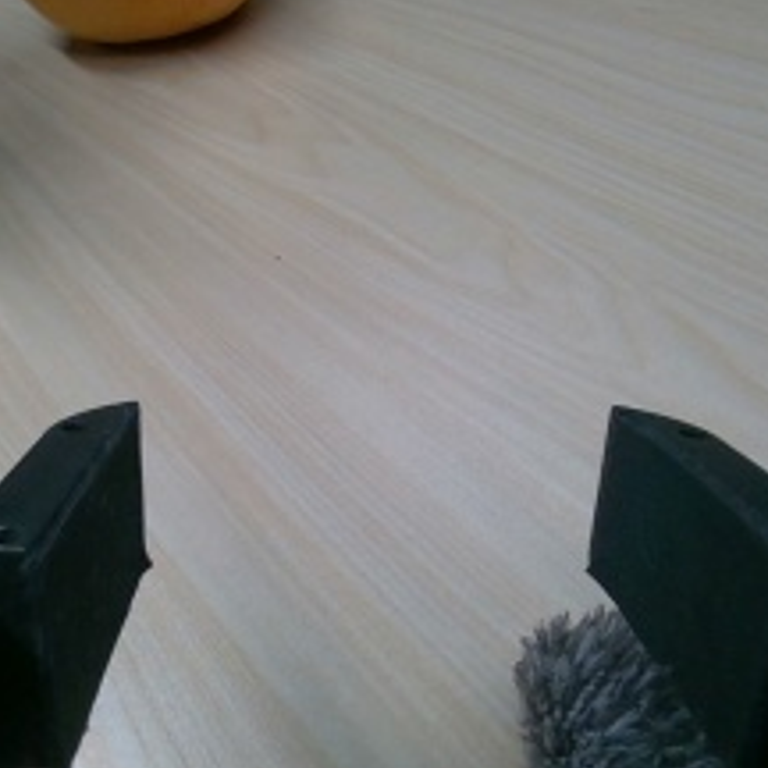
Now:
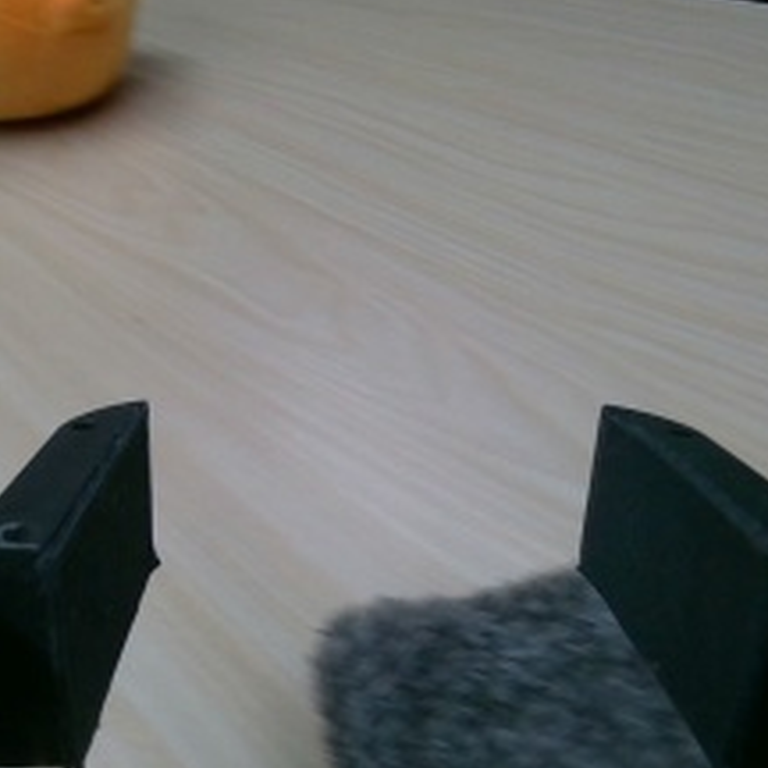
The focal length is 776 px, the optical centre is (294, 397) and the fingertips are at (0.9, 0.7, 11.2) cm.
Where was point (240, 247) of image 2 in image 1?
[389, 181]
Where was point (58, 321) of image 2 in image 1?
[189, 257]
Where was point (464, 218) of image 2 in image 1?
[654, 157]
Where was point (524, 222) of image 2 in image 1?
[729, 162]
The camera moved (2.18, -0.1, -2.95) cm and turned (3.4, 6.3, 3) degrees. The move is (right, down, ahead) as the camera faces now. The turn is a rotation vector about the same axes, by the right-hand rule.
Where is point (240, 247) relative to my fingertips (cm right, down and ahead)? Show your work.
Same point in image 1: (389, 181)
Lens distortion: small
Corrected for the turn = (389, 181) rotated by (-3.4, -6.3, -3) degrees = (292, 229)
Parallax in x = 292 - 240 = 52 px
Pixels from centre = 292 - 294 = -2 px
Depth = (focal length · move right - pixels from centre · move ahead) / parallax = (776 · 2.18 - (-2) · (-2.95)) / 52 = (1691.68 - 5.9) / 52 = 1685.78 / 52 = 32.4 cm
Right of the camera = (x - centre x) · depth / focal length = (240 - 294) · 32.4 / 776 = -2.3 cm
Down from the camera = (y - centre y) · depth / focal length = (247 - 397) · 32.4 / 776 = -6.3 cm
From the fingertips = (right, down, depth) - fingertips = (-2.3, -6.3, 32.4) - (0.9, 0.7, 11.2) = (-3.2, -7.0, 21.2) cm
Between the fingers? no
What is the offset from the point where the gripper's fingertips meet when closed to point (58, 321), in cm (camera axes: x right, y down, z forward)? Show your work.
Same point in image 1: (189, 257)
Lens distortion: small
Corrected for the turn = (189, 257) rotated by (-3.4, -6.3, -3) degrees = (96, 310)
Parallax in x = 96 - 58 = 38 px
Pixels from centre = 96 - 294 = -198 px
Depth = (focal length · move right - pixels from centre · move ahead) / parallax = (776 · 2.18 - (-198) · (-2.95)) / 38 = (1691.68 - 584.1) / 38 = 1107.58 / 38 = 29.1 cm
Right of the camera = (x - centre x) · depth / focal length = (58 - 294) · 29.1 / 776 = -8.8 cm
Down from the camera = (y - centre y) · depth / focal length = (321 - 397) · 29.1 / 776 = -2.9 cm
From the fingertips = (right, down, depth) - fingertips = (-8.8, -2.9, 29.1) - (0.9, 0.7, 11.2) = (-9.7, -3.6, 17.9) cm
Between the fingers? no
